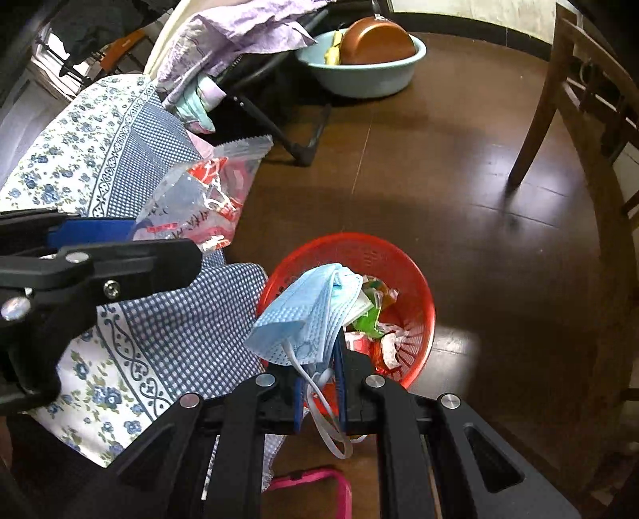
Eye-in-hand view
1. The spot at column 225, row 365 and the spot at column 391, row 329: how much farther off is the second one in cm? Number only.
11.5
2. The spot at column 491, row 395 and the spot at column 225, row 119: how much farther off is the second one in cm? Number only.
18.0
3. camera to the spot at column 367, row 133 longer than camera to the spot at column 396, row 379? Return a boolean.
true
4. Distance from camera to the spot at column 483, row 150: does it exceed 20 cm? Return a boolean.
true
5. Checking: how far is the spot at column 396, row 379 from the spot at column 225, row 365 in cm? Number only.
18.0
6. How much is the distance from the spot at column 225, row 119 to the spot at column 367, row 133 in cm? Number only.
36.4
